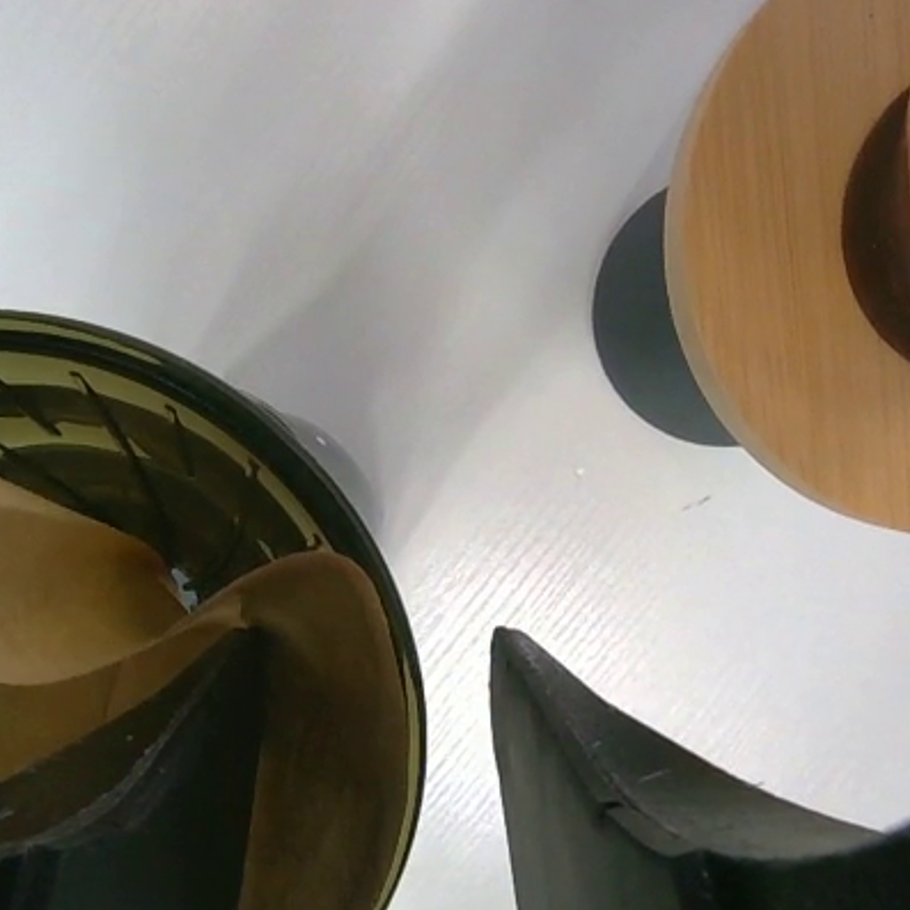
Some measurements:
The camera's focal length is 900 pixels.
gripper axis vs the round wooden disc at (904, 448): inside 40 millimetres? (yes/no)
No
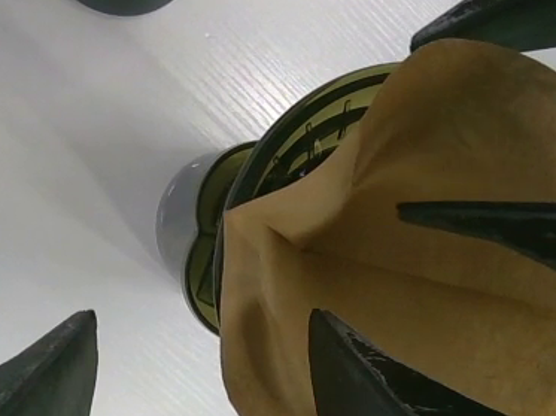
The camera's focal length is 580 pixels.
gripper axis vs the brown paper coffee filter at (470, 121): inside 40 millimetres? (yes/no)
No
